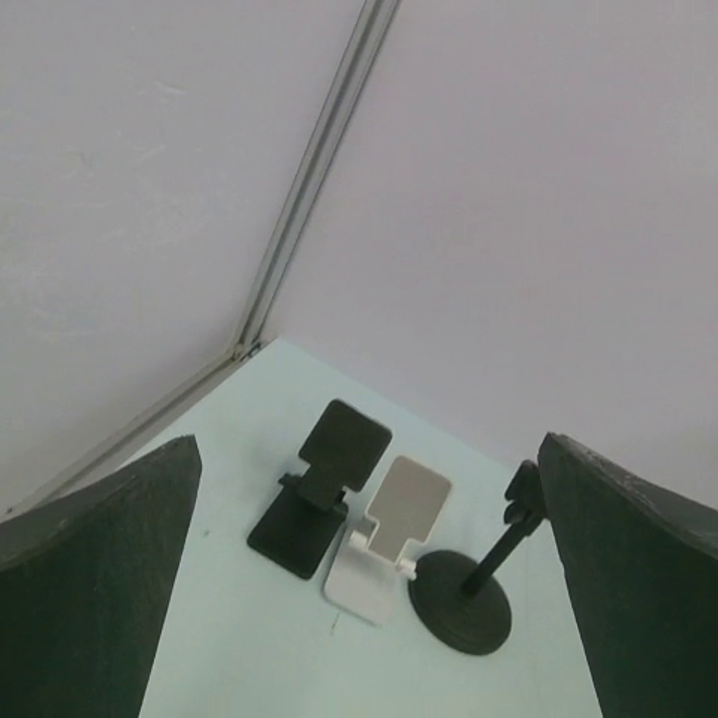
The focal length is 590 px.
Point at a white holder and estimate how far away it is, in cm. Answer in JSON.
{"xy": [398, 519], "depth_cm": 53.5}
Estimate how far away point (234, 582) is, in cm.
49.8
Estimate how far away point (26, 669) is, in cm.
7.5
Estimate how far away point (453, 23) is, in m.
0.65
